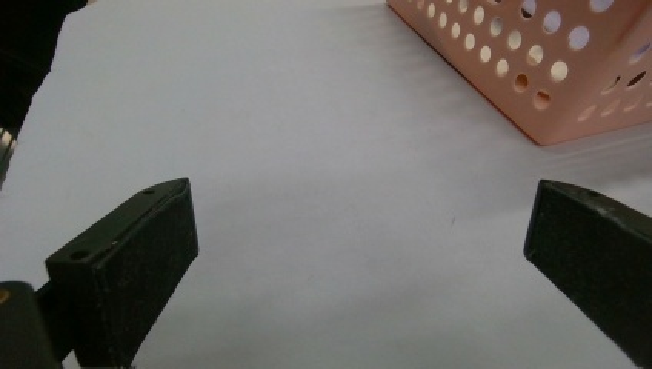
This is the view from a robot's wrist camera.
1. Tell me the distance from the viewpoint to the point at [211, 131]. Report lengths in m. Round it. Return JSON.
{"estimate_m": 0.19}
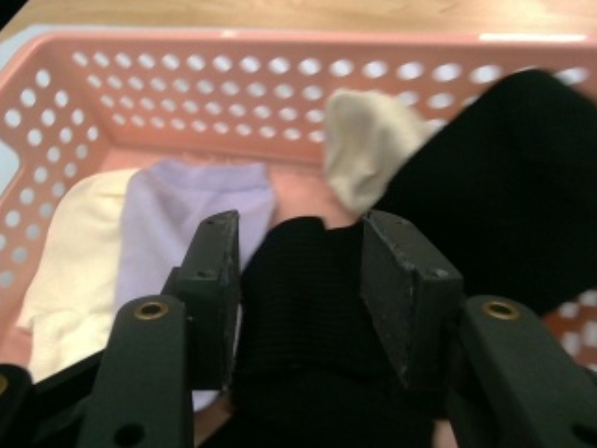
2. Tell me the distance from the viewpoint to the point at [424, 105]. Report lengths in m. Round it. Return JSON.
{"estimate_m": 0.19}
